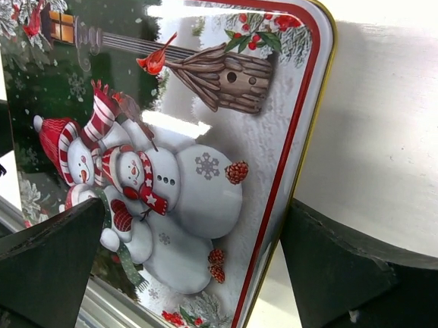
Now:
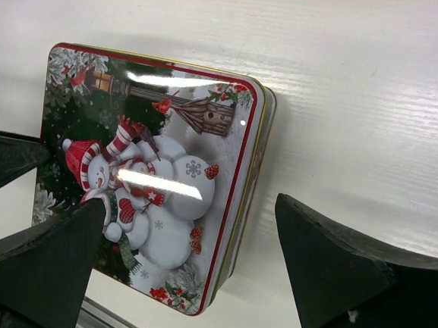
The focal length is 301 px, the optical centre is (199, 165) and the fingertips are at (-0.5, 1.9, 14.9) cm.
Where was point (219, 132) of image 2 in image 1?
[248, 108]
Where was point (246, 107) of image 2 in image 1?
[297, 61]
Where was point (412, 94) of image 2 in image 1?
out of view
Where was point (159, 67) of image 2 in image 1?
out of view
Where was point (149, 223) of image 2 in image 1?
[151, 234]
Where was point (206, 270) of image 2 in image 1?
[234, 305]
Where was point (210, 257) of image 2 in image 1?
[238, 290]
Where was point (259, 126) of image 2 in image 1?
[319, 97]
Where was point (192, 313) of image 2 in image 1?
out of view
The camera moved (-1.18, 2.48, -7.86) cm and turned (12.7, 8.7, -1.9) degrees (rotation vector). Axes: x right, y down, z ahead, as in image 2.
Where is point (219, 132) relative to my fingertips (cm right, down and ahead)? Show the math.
Match in image 1: (248, 108)
Lens distortion: small
Corrected for the turn = (248, 108) rotated by (-12.7, -8.7, 1.9) degrees = (202, 177)
Disparity in y = 177 - 132 = 45 px
Pixels from centre = 177 - 165 = 12 px
Depth = (focal length * move down - pixels from centre * move ahead) / disparity = (301 * 2.48 - 12 * (-7.86)) / 45 = (746.48 - (-94.32)) / 45 = 840.8 / 45 = 18.7 cm
Right of the camera = (x - centre x) * depth / focal length = (219 - 199) * 18.7 / 301 = 1.2 cm
Down from the camera = (y - centre y) * depth / focal length = (132 - 165) * 18.7 / 301 = -2.1 cm
From the fingertips = (right, down, depth) - fingertips = (1.2, -2.1, 18.7) - (-0.5, 1.9, 14.9) = (1.7, -4.0, 3.8) cm
If I closed now, would that point be between the fingertips? no
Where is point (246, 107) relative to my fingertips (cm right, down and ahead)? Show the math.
Match in image 1: (297, 61)
Lens distortion: small
Corrected for the turn = (297, 61) rotated by (-12.7, -8.7, 1.9) degrees = (247, 136)
Disparity in y = 136 - 107 = 29 px
Pixels from centre = 136 - 165 = -29 px
Depth = (focal length * move down - pixels from centre * move ahead) / disparity = (301 * 2.48 - (-29) * (-7.86)) / 29 = (746.48 - 227.94) / 29 = 518.54 / 29 = 17.9 cm
Right of the camera = (x - centre x) * depth / focal length = (246 - 199) * 17.9 / 301 = 2.8 cm
Down from the camera = (y - centre y) * depth / focal length = (107 - 165) * 17.9 / 301 = -3.4 cm
From the fingertips = (right, down, depth) - fingertips = (2.8, -3.4, 17.9) - (-0.5, 1.9, 14.9) = (3.3, -5.3, 3.0) cm
If I closed now, would that point be between the fingertips? no
